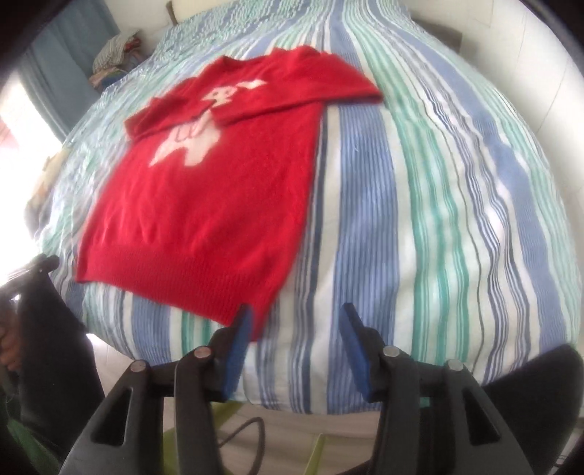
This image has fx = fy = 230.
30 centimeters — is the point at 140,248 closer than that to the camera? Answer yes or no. yes
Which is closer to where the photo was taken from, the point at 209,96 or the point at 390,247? the point at 390,247
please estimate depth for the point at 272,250 roughly 17.5 centimeters
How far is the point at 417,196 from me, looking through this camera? roughly 17.4 centimeters
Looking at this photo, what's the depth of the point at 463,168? roughly 17.5 centimeters
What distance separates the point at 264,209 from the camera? roughly 18.6 centimeters
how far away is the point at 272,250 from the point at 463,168 roughly 21.4 centimeters
